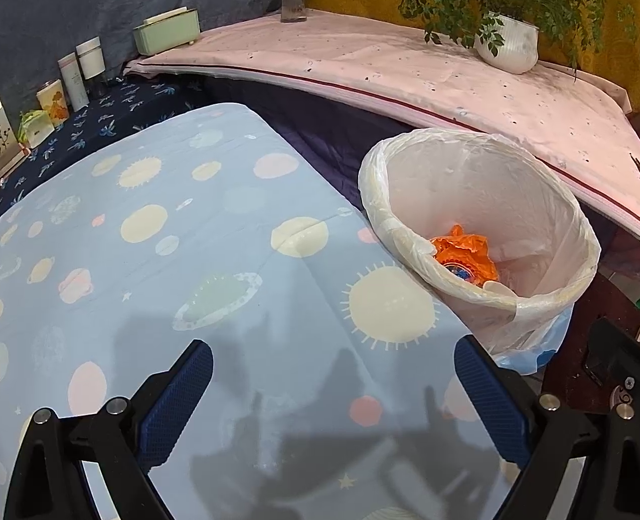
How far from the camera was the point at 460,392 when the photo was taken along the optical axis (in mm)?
166

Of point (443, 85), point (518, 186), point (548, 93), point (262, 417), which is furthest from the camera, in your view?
point (548, 93)

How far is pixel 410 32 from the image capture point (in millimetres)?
717

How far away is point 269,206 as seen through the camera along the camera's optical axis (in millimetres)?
275

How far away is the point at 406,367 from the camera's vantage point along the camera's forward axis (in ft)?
0.592

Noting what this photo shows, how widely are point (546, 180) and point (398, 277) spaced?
0.245m

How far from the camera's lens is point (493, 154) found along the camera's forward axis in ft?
1.079

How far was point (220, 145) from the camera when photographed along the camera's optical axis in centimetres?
35.1

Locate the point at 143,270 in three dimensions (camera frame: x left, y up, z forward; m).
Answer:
(0.152, -0.010, 0.234)

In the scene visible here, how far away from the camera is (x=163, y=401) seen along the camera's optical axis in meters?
0.075

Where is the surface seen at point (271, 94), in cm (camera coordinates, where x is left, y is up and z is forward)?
(11.8, 39.1, 64.9)

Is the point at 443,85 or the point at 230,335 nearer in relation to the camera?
the point at 230,335

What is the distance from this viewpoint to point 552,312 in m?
0.183

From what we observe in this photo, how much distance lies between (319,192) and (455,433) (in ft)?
0.755

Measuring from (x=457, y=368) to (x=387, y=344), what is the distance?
0.086 metres

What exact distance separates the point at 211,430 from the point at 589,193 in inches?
17.74

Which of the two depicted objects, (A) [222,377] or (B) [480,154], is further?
(B) [480,154]

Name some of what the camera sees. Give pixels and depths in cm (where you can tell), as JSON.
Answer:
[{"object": "crumpled orange wrapper", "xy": [463, 253], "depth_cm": 35.6}, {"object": "clear plastic bag", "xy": [551, 205]}]
